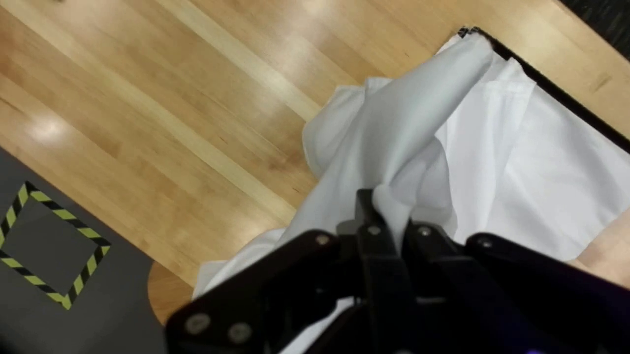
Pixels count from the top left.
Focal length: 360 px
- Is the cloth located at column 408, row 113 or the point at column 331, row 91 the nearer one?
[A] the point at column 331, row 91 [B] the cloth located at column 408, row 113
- [B] the cloth located at column 408, row 113
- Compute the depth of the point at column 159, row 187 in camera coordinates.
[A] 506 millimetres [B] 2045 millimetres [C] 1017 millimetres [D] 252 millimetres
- [A] 506 millimetres
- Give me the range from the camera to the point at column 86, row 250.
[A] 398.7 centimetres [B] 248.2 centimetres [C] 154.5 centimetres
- [C] 154.5 centimetres
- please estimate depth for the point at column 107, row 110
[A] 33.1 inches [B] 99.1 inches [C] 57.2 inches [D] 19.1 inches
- [D] 19.1 inches
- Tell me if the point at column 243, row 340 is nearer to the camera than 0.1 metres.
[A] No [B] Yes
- [B] Yes
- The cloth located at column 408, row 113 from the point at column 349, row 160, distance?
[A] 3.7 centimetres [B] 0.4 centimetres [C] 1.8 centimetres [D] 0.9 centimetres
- [A] 3.7 centimetres
